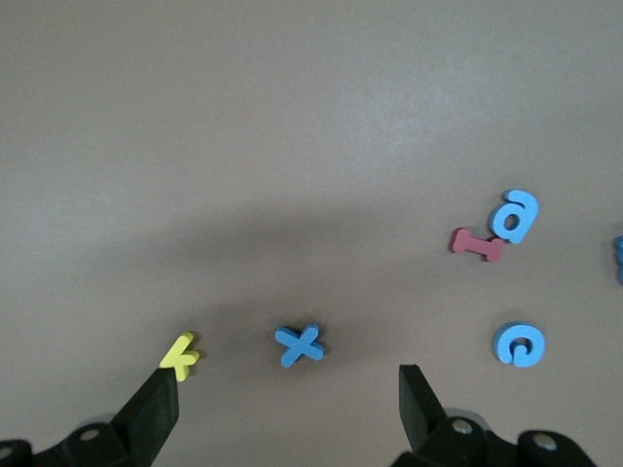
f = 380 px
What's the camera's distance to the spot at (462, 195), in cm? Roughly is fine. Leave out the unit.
25
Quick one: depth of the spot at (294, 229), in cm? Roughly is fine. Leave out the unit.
27
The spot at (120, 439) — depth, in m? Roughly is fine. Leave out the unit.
0.11
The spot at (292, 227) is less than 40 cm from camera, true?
Yes
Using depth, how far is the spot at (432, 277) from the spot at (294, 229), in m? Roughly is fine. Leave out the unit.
0.10
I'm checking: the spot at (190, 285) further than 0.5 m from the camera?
No
